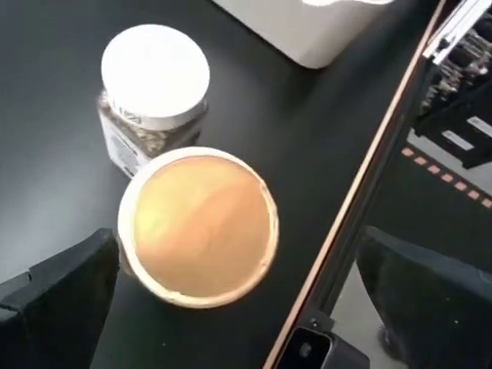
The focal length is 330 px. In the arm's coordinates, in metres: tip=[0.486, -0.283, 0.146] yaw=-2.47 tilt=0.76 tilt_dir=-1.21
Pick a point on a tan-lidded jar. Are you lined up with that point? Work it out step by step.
Tan-lidded jar: at (198, 226)
Going straight down, the gripper lands at: (224, 255)
Gap right in the picture ≈ -0.010 m
Gap up in the picture ≈ 0.011 m
Picture right, in the arm's axes = (cos(yaw), sin(yaw)) = (cos(-2.47), sin(-2.47)) = (-0.783, -0.622)
Picture up, in the arm's axes = (-sin(yaw), cos(yaw)) = (0.622, -0.783)
Move = gap right × picture right + gap up × picture up = -0.010 × (-0.783, -0.622) + 0.011 × (0.622, -0.783) = (0.015, -0.002) m
Target = tip + move = (0.486, -0.283) + (0.015, -0.002) = (0.501, -0.285) m
Length of the move = √(0.015² + (-0.002)²) = 0.015 m
Lined up (within 0.02 m)? 0.015 < 0.02, so yes
